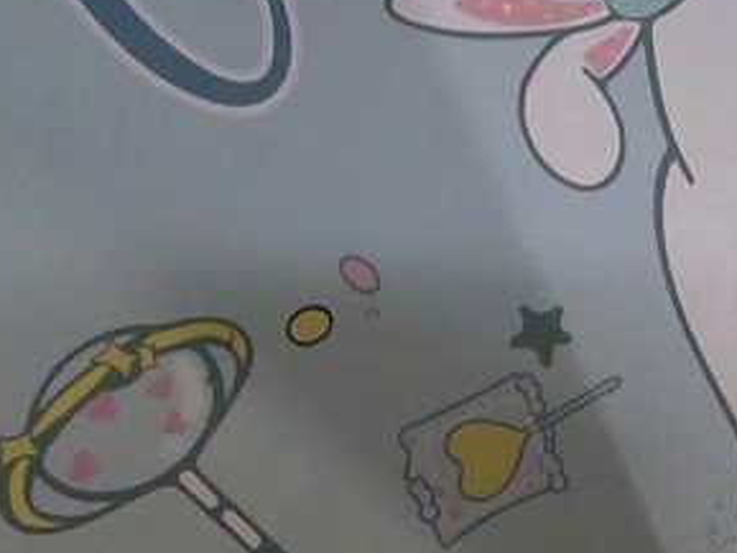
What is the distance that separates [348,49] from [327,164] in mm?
11

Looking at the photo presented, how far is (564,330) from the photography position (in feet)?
0.303

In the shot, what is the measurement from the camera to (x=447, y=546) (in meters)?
0.087

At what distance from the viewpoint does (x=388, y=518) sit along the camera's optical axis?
86 mm

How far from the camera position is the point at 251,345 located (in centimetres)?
8.6

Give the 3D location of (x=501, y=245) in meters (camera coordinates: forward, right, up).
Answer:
(0.092, 0.012, 0.003)

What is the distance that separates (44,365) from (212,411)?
0.046 feet

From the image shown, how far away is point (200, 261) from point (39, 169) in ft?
0.048

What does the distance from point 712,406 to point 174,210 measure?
5.4cm

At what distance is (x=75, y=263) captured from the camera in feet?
0.274

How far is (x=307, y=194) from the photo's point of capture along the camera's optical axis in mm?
89

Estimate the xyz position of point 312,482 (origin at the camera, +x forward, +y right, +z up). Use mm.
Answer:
(85, -5, -18)

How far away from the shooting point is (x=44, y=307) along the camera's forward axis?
82mm

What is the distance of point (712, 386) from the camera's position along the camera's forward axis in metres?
0.095

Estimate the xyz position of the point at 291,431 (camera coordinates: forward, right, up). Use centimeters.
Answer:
(8.5, -0.7, -1.3)

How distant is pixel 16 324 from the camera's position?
8.1 centimetres

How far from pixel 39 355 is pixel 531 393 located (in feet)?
0.140
